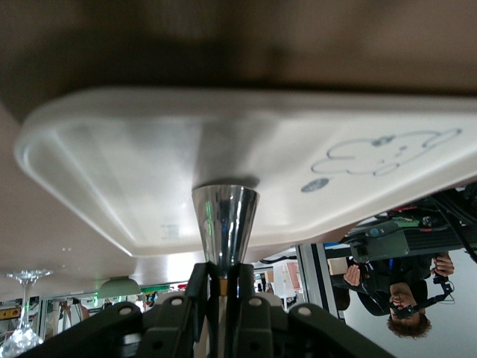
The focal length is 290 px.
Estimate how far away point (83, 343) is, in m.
0.092
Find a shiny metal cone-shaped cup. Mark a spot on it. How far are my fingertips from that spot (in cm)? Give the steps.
Where the fingertips would meet: pixel (222, 291), depth ≈ 16.4 cm
Shiny metal cone-shaped cup: pixel (226, 208), depth ≈ 15.3 cm
Forward = object depth - fingertip depth = 15.3 - 16.4 = -1.1 cm
Right of the fingertips ≈ 0.3 cm
Down from the fingertips ≈ -4.8 cm
Straight-line distance = √(forward² + right² + down²) = √((-1.1)² + 0.3² + (-4.8)²) = 4.9 cm
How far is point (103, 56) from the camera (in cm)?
7.4
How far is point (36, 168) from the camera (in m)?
0.101
